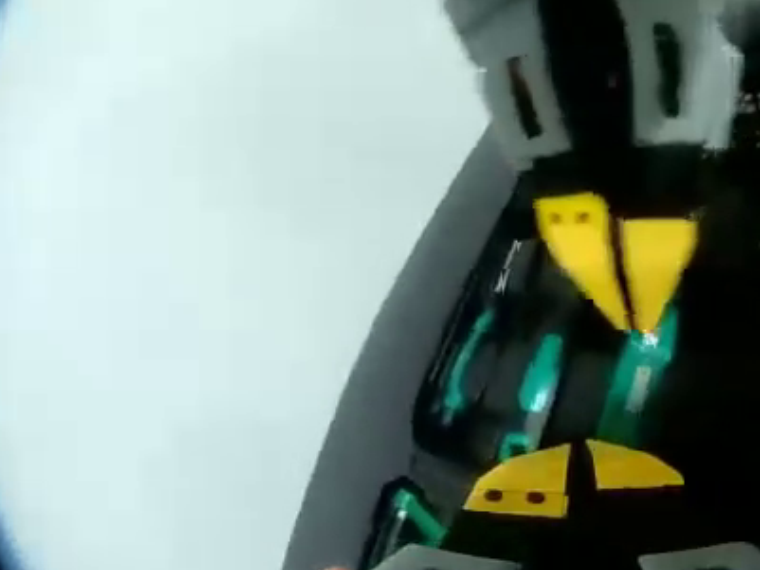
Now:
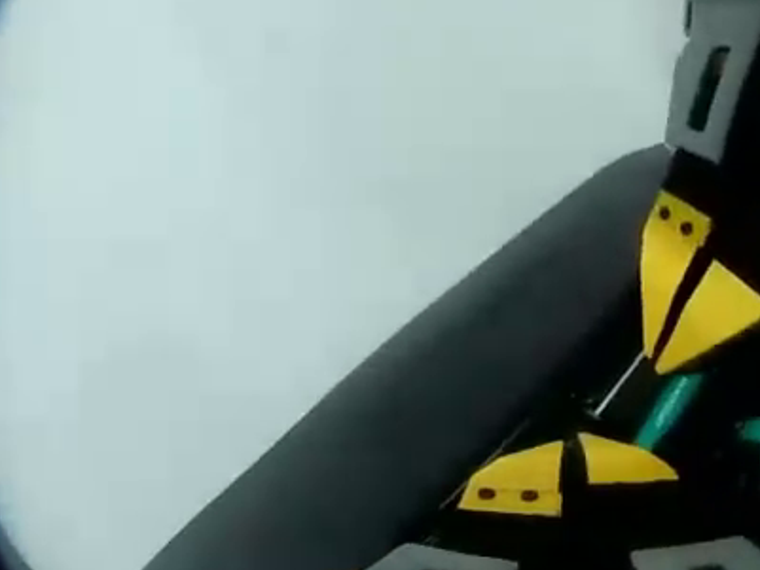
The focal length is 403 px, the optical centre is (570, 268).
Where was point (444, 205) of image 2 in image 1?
[378, 201]
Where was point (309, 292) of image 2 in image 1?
[307, 306]
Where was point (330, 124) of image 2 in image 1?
[273, 178]
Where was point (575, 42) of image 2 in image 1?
[434, 31]
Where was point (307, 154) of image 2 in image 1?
[266, 208]
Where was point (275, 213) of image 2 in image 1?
[260, 260]
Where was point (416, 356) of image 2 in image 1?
[398, 315]
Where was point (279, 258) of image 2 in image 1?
[276, 291]
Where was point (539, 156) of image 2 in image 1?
[436, 133]
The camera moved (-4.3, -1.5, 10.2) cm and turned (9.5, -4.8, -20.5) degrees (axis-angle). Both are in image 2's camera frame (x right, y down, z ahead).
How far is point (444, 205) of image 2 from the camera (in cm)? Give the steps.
In image 1: (378, 201)
Lens distortion: too large to triangulate
Depth ≈ 37.8 cm
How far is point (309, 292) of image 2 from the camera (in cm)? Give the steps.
In image 1: (307, 306)
Lens distortion: too large to triangulate
Depth ≈ 30.1 cm
